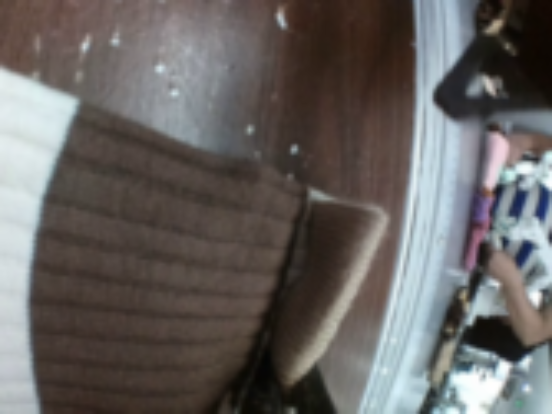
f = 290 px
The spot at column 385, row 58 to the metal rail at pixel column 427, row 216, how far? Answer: ~4.9in
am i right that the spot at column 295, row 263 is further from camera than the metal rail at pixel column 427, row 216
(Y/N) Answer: N
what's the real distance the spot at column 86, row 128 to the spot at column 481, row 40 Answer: ~7.0in
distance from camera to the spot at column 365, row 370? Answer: ~6.9in
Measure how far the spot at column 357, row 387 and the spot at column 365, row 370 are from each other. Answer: ~0.6in
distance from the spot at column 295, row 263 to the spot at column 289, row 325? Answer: ~0.7in
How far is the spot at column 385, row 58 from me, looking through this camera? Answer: ~4.7in
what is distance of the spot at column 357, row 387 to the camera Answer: ~6.9in
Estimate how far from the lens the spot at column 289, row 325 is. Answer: ~3.1in
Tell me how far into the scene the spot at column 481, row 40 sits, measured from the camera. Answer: ~4.4in
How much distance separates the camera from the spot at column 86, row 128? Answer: ~1.7in
